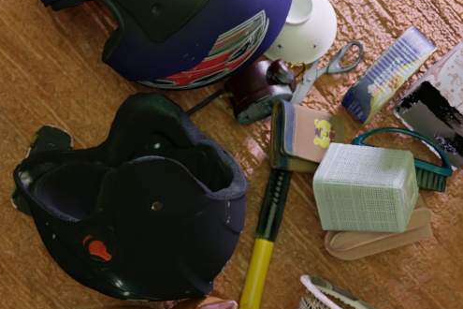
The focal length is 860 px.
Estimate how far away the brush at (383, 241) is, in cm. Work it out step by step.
Edge pixels: (325, 250), (431, 211)
True span across the line of sight: about 15.0 cm
Apparent span = sqrt((431 - 325)^2 + (250 - 211)^2) = 113 px
Depth = focal length * true span / apparent span = 860 * 15.0 / 113 = 114.2 cm
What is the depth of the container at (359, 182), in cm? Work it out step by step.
Edge pixels: (312, 187), (418, 187)
True span across the line of sight: about 13.6 cm
Apparent span = 418 - 312 = 106 px
Depth = focal length * true span / apparent span = 860 * 13.6 / 106 = 110.3 cm
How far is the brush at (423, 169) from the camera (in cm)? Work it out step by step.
Edge pixels: (358, 134), (444, 191)
True span across the line of sight: about 13.9 cm
Apparent span = sqrt((444 - 358)^2 + (191 - 134)^2) = 103 px
Depth = focal length * true span / apparent span = 860 * 13.9 / 103 = 116.1 cm
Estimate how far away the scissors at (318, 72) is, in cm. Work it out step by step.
Edge pixels: (286, 100), (364, 47)
True span across the line of sight: about 13.0 cm
Apparent span = sqrt((364 - 286)^2 + (100 - 47)^2) = 94 px
Depth = focal length * true span / apparent span = 860 * 13.0 / 94 = 118.9 cm
